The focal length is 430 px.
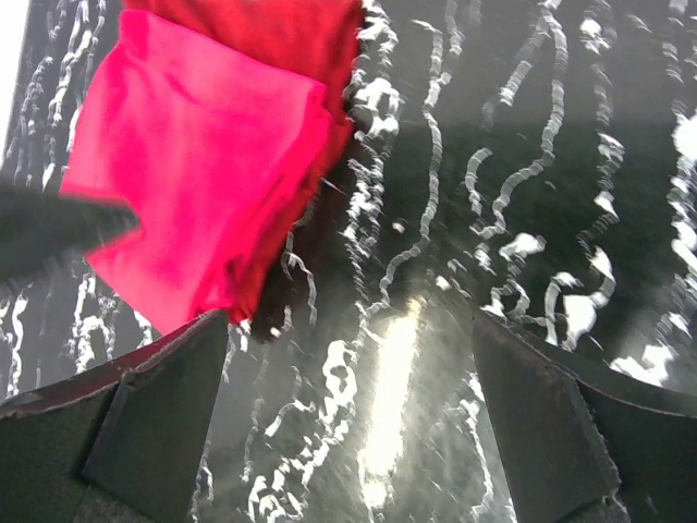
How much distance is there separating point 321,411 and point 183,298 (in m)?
0.127

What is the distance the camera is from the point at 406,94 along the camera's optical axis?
29.7 centimetres

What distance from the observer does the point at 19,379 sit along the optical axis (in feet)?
1.617

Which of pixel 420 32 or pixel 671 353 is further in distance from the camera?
pixel 420 32

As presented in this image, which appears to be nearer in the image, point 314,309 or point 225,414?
point 314,309

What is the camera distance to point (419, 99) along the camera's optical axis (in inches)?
11.50

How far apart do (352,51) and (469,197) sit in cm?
14.6

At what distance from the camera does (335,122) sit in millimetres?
304

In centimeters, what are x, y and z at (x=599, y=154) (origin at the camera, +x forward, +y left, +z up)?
(23.9, -14.0, 6.3)

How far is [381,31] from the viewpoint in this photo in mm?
310

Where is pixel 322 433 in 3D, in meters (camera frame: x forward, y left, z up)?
(0.306, 0.022, -0.120)

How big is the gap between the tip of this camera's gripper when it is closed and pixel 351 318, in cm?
15.5

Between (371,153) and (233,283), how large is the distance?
13.7cm

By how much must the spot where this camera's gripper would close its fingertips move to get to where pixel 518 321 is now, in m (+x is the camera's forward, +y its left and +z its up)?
(0.103, -0.100, -0.014)

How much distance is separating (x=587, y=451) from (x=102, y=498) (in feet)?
0.290

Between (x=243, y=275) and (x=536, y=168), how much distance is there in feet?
0.699

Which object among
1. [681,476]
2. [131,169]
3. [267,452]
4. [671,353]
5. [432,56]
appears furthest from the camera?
[131,169]

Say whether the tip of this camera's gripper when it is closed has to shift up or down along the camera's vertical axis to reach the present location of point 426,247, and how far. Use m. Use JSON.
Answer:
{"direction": "up", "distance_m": 0.031}

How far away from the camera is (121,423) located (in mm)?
82

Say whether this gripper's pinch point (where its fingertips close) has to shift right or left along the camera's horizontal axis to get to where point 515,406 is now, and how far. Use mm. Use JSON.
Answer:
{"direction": "right", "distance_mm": 44}

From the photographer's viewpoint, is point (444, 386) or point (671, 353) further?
point (444, 386)

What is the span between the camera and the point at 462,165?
27.5 centimetres

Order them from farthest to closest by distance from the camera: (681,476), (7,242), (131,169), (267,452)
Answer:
(131,169) > (267,452) > (7,242) > (681,476)

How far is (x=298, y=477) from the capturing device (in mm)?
312

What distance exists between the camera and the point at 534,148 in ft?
0.839

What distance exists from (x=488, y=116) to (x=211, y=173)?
196 mm

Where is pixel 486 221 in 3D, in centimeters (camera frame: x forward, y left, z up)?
(26.5, -8.3, 2.8)
